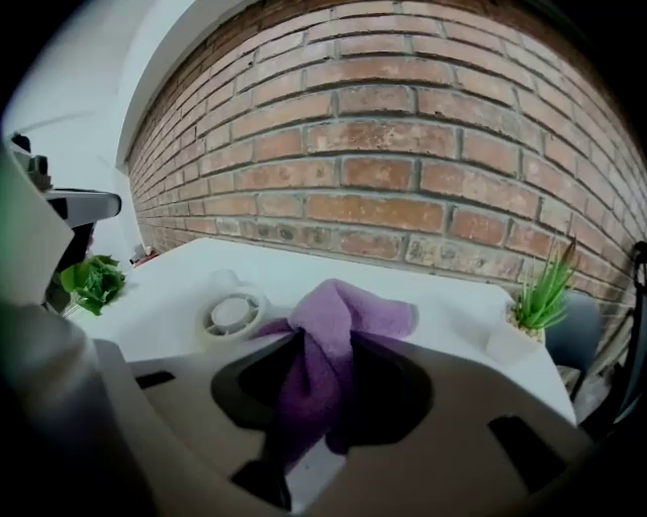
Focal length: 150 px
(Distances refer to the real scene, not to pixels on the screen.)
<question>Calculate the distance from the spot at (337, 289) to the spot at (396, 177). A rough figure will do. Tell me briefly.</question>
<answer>Looks like 19cm.</answer>
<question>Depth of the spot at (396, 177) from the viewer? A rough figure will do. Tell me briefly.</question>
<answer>Somewhere near 20cm.</answer>
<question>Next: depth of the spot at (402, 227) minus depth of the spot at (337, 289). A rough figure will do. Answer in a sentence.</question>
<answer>It's 11cm farther away.</answer>
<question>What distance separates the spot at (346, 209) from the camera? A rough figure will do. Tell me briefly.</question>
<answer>Somewhere near 25cm.</answer>
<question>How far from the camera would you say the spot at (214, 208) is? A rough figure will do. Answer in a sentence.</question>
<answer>I'd estimate 37cm.</answer>
